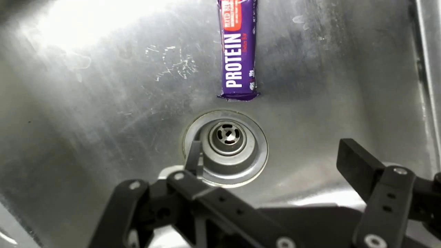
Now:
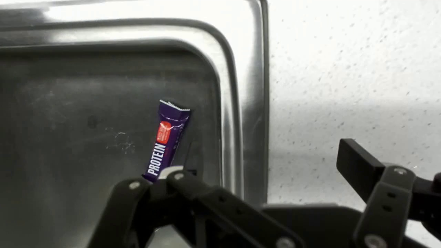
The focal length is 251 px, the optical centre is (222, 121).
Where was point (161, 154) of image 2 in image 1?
[238, 50]
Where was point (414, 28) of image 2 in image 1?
out of view
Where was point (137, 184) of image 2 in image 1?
on the gripper
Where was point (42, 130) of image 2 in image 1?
[68, 89]
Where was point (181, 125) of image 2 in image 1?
out of view
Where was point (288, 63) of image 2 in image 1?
out of view
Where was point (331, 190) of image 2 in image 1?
out of view
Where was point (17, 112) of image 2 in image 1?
[27, 73]
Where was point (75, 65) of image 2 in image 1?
out of view
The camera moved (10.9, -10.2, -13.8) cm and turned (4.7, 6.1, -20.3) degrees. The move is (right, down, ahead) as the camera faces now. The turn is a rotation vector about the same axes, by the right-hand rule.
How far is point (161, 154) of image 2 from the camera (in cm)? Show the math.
In image 1: (238, 50)
Lens distortion: small
With the camera's turn undone = (238, 50) rotated by (-4.7, -6.1, 20.3) degrees = (231, 77)
Shift in y = 77 - 154 = -77 px
Pixels from centre = 77 - 121 = -44 px
Depth = (focal length × move down - pixels from centre × move ahead) / shift = (251 × (-10.2) - (-44) × (-13.8)) / (-77) = (-2560.2 - 607.2) / (-77) = -3167.4 / (-77) = 41.1 cm
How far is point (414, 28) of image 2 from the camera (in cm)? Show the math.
In image 1: out of view, so can't triangulate
Depth ≈ 22.6 cm
